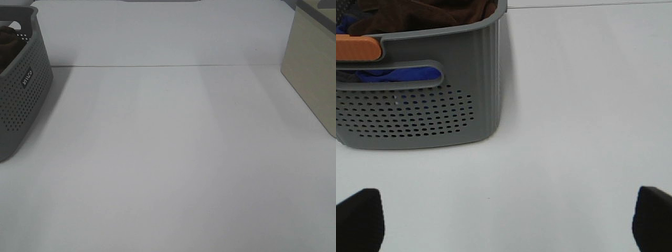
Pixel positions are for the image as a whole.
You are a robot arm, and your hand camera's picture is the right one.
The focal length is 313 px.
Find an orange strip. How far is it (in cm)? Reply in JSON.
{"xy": [342, 47], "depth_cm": 28.5}
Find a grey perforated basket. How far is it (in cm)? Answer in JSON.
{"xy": [415, 116], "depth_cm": 37.8}
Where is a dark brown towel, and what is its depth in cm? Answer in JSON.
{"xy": [424, 8], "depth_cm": 42.9}
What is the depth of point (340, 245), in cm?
9.2
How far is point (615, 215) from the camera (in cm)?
37.6
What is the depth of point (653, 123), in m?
0.47
